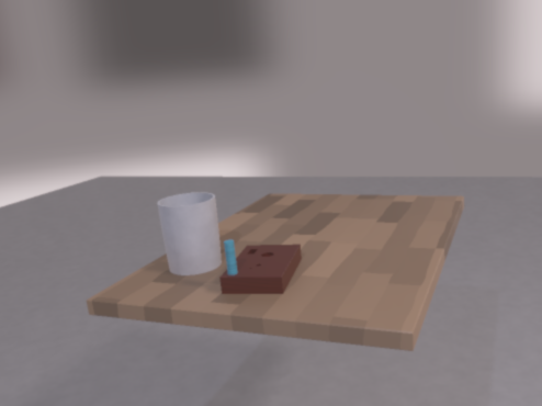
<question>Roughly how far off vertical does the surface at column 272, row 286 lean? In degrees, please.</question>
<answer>0°</answer>
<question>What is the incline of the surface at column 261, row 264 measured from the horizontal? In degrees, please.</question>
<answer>0°</answer>
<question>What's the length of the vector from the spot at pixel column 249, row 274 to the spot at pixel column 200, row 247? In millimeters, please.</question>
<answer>145 mm</answer>
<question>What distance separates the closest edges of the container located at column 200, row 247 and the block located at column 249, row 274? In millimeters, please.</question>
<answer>48 mm</answer>
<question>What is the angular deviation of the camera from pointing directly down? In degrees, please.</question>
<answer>76°</answer>
